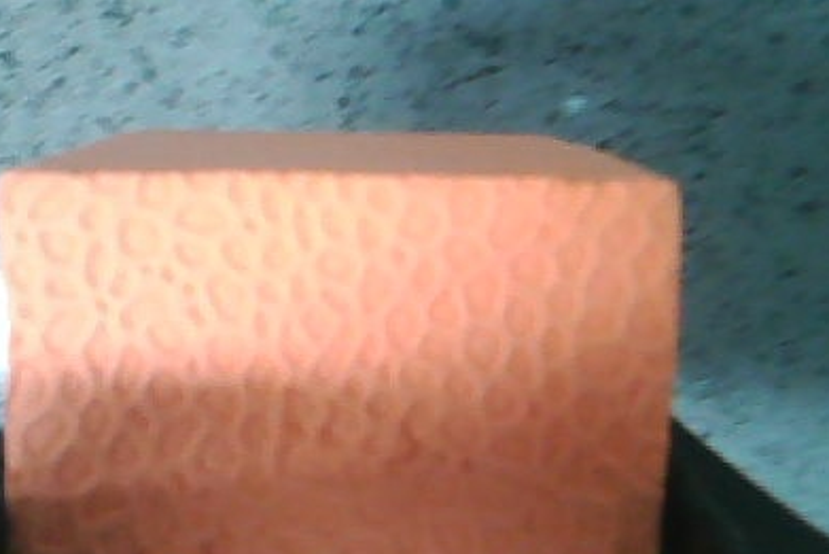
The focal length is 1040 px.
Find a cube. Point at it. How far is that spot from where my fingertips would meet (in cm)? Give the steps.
Where the fingertips would meet: pixel (353, 463), depth ≈ 11.7 cm
Cube: pixel (333, 414), depth ≈ 9.1 cm
Ahead = object depth - fingertip depth = 9.1 - 11.7 = -2.6 cm
Right of the fingertips ≈ -0.2 cm
Down from the fingertips ≈ -1.1 cm
Straight-line distance = √(ahead² + right² + down²) = √((-2.6)² + (-0.2)² + (-1.1)²) = 2.8 cm
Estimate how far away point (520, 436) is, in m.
0.09
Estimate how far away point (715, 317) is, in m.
0.20
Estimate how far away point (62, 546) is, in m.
0.08
